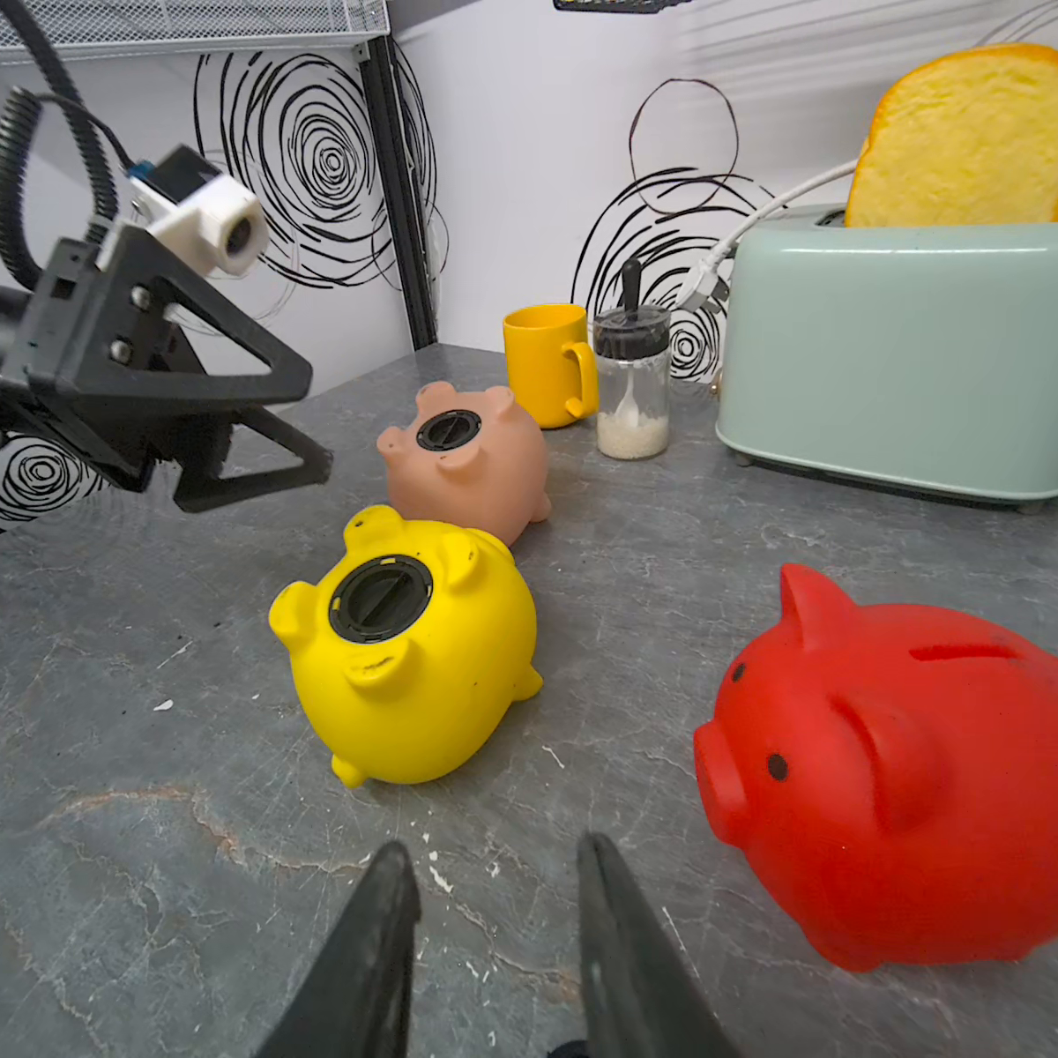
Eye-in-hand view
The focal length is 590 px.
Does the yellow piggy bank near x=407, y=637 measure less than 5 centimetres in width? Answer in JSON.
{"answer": false}
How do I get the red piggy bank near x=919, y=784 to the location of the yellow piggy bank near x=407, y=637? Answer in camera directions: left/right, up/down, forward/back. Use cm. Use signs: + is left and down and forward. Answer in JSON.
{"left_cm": 13.9, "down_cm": -2.1, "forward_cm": 7.7}
